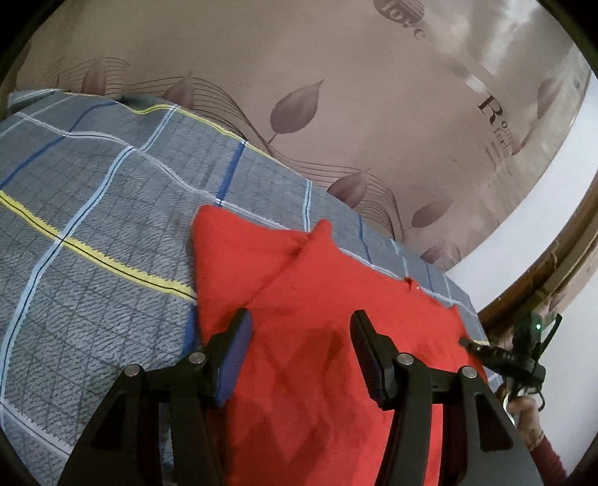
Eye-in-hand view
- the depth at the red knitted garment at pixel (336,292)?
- 16.2 cm
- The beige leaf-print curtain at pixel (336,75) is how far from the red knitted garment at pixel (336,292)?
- 26.0 cm
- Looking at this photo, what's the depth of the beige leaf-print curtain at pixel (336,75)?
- 22.6 cm
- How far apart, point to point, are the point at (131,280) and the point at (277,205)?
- 18.2 cm
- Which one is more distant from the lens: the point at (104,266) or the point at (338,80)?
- The point at (338,80)
